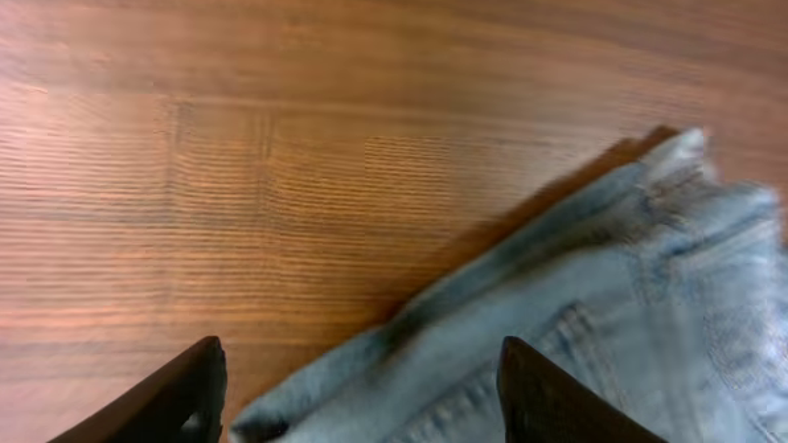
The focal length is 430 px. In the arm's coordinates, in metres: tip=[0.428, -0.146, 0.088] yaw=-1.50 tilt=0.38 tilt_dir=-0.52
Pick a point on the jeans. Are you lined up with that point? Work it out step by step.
Jeans: at (633, 283)
Where the gripper would land: (314, 249)
Error right in the picture ≈ 0.159 m
Error up in the picture ≈ -0.019 m
Picture right, in the arm's axes = (cos(yaw), sin(yaw)) = (cos(-1.50), sin(-1.50)) = (0.071, -0.997)
Picture up, in the arm's axes = (-sin(yaw), cos(yaw)) = (0.997, 0.071)
Move = error right * picture right + error up * picture up = 0.159 * (0.071, -0.997) + (-0.019) * (0.997, 0.071) = (-0.008, -0.160) m
New position = tip + move = (0.428, -0.146) + (-0.008, -0.160) = (0.420, -0.306) m
Distance to move = sqrt((-0.008)^2 + (-0.160)^2) = 0.160 m
Lined up (within 0.02 m)? 0.160 >= 0.02, so no
